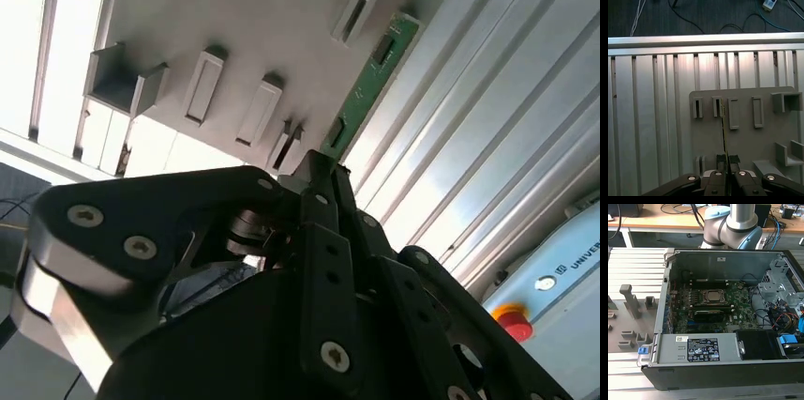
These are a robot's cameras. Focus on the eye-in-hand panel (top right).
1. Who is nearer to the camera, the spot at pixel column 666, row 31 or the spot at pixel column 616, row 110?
the spot at pixel column 616, row 110
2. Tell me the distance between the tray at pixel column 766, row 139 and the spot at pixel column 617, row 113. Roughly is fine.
roughly 292mm
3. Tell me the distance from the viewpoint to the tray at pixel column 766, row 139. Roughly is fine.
roughly 305mm
